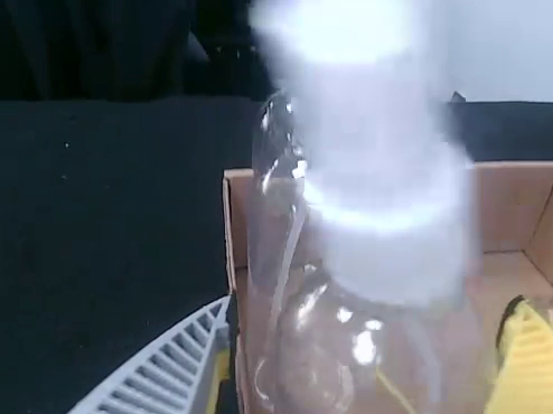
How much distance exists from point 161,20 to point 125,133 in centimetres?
25.8

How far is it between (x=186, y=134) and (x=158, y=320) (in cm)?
16.4

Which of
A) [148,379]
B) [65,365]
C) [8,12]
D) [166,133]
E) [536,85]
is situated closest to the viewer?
[148,379]

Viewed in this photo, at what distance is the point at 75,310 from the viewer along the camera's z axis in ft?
0.703

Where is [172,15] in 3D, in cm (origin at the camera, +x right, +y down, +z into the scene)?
(-11.0, -20.5, 55.3)

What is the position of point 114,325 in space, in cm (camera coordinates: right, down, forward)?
(-6.6, 4.8, 21.0)

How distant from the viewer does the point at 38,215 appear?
26.2 centimetres

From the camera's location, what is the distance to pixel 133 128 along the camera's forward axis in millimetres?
347

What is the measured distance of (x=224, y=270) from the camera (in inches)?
9.58

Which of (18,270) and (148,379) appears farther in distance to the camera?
(18,270)

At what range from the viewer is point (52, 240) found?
24.7cm

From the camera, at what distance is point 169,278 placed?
0.771 ft

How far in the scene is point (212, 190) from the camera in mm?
295

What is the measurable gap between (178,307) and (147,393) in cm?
13.0

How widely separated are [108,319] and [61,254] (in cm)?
4.8

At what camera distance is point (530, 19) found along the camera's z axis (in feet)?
3.552

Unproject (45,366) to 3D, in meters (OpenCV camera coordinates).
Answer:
(-0.086, 0.059, 0.191)

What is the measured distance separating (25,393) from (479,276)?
20.5 centimetres

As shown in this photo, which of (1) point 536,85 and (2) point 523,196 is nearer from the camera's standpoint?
(2) point 523,196

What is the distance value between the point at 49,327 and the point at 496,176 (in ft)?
0.671

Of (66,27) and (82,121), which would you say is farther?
(66,27)

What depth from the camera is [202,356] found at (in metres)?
0.104

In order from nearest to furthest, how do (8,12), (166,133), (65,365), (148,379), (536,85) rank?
(148,379) < (65,365) < (166,133) < (8,12) < (536,85)
